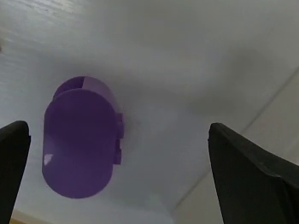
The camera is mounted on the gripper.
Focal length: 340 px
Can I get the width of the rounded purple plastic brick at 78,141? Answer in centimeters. Close to 4.2 cm.
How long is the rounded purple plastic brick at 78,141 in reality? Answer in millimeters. Around 68 mm long.
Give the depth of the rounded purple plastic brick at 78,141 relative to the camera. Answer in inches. The rounded purple plastic brick at 78,141 sits about 6.9 in away.
